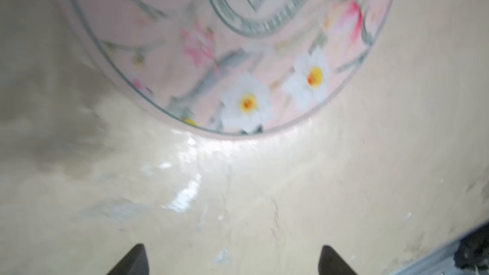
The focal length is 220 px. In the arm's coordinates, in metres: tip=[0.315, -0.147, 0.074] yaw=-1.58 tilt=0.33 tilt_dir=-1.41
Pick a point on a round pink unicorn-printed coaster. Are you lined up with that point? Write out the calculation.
Round pink unicorn-printed coaster: at (232, 30)
Where the gripper would land: (214, 178)
Offset right in the image ≈ 0.013 m
Offset up in the image ≈ 0.083 m
Image right, in the arm's axes = (cos(yaw), sin(yaw)) = (cos(-1.58), sin(-1.58)) = (-0.009, -1.000)
Image up, in the arm's axes = (-sin(yaw), cos(yaw)) = (1.000, -0.009)
Move = offset right × image right + offset up × image up = 0.013 × (-0.009, -1.000) + 0.083 × (1.000, -0.009) = (0.083, -0.014) m
New position = tip + move = (0.315, -0.147) + (0.083, -0.014) = (0.398, -0.161) m
Distance to move = √(0.083² + (-0.014)²) = 0.084 m
Lined up (within 0.02 m)? 0.084 ≥ 0.02, so no
